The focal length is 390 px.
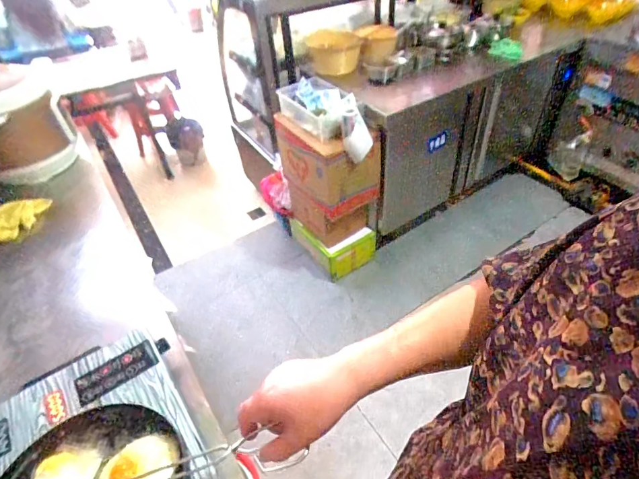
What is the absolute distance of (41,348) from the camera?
0.87m

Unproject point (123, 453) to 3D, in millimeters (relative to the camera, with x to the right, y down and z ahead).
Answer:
(-257, 283, 542)

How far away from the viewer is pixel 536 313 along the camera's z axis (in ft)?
0.91

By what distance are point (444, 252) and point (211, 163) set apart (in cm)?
142.8

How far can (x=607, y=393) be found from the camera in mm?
182

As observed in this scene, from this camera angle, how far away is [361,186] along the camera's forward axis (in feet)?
5.16

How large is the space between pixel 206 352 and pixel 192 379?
831mm

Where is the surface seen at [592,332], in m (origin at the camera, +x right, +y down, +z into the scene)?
(0.153, 0.052, 0.205)

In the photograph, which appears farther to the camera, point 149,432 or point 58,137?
point 58,137

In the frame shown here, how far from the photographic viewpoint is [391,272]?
188.9 centimetres

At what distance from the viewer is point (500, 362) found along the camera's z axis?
1.018 feet

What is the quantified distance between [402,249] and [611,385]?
1.75 meters

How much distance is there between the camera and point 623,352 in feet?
0.61

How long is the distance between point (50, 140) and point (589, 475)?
4.485ft

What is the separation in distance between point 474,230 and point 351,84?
34.84 inches

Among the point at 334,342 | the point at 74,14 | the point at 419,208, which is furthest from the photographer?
the point at 74,14

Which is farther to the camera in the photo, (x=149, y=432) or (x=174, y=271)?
(x=174, y=271)

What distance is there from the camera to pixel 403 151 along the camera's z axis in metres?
1.47

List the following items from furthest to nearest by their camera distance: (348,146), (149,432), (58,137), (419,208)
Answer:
(419,208)
(348,146)
(58,137)
(149,432)

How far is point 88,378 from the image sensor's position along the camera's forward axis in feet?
2.17

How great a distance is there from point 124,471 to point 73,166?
1.01 m

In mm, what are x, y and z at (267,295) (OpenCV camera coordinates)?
(-220, 241, 1720)
